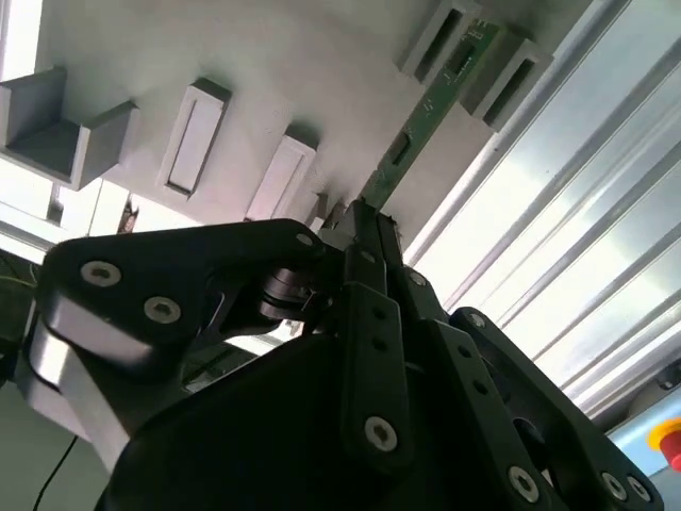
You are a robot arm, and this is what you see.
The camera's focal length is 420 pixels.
Operator: Quick one: depth of pixel (196,258)? Reply in plain English.
Robot: Its depth is about 89mm.
Operator: Quick one: depth of pixel (564,286)? Reply in plain English.
Robot: Its depth is about 261mm.
Operator: Quick one: depth of pixel (299,138)? Reply in plain English.
Robot: Its depth is about 204mm.
Operator: Quick one: depth of pixel (679,223)? Reply in plain English.
Robot: Its depth is about 235mm.
Operator: Quick one: depth of pixel (451,257)? Reply in plain English.
Robot: Its depth is about 253mm.
Operator: Quick one: depth of pixel (603,238)? Reply in plain English.
Robot: Its depth is about 241mm.
Operator: Let me know the depth of pixel (292,50). Reply in plain English.
Robot: I'd say 188mm.
